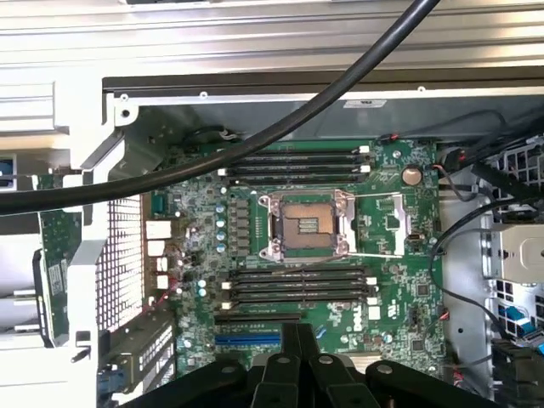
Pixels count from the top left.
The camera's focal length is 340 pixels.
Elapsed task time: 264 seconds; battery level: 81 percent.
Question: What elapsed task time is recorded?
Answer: The recorded elapsed task time is 264 seconds.

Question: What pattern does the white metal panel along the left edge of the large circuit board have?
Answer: The panel has a grid pattern of small openings.

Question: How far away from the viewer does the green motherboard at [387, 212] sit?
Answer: 36.0 cm

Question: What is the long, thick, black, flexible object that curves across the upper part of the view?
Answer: A black cable

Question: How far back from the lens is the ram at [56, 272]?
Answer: 30.2 cm

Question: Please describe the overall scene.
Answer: The photo looks into an open metal computer chassis containing a large green circuit board with an open processor socket and memory slots on either side of it. A thick black cable crosses the upper part of the view, and more wiring runs along the right side. Part of a black gripper is visible at the bottom edge.

